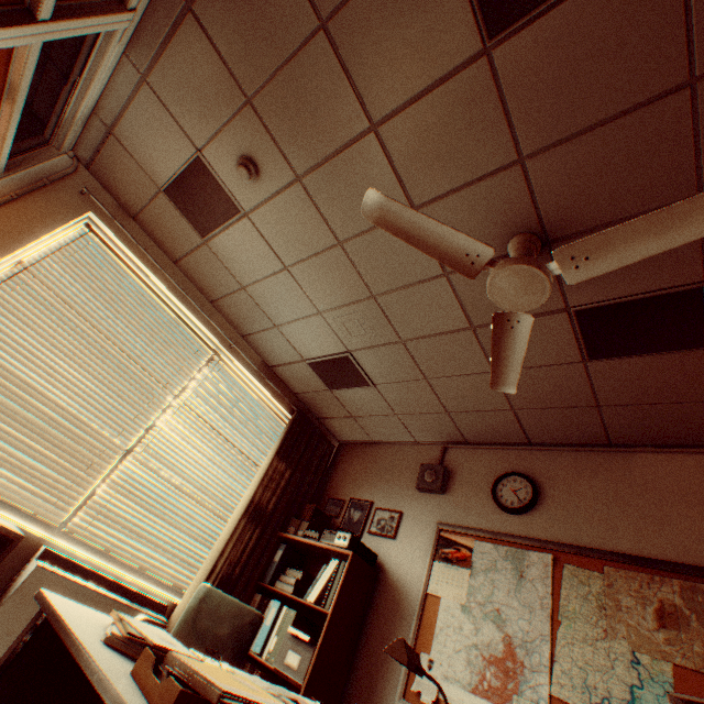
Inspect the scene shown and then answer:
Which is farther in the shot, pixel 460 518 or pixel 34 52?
pixel 460 518

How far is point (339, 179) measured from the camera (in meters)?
2.43

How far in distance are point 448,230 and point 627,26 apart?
104 centimetres

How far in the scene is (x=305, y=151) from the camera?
2.38 meters

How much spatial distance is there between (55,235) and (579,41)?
13.0ft

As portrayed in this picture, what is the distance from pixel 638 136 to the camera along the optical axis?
1701mm

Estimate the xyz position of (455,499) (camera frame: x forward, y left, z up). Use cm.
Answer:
(368, -109, -155)

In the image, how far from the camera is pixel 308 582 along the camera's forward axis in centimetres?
356

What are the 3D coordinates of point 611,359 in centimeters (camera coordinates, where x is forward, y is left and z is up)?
(262, -192, -5)

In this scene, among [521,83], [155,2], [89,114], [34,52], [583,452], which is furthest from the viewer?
[583,452]

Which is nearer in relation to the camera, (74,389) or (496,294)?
(496,294)

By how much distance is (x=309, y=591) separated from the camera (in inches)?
133

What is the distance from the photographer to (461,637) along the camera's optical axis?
281 cm

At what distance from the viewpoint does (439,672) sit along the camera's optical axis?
2.72m

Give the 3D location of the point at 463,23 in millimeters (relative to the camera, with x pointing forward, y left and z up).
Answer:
(1656, -525, 1545)

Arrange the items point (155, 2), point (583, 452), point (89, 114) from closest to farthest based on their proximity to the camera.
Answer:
point (155, 2)
point (89, 114)
point (583, 452)

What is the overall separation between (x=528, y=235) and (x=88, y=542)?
4.19m

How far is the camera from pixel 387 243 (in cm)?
264

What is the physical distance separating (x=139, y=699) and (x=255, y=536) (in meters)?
3.24

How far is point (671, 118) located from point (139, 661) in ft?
9.62

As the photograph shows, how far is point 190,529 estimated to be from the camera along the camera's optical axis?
3.68 m

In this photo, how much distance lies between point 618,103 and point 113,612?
3.14 m

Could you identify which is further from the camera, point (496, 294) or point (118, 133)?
point (118, 133)
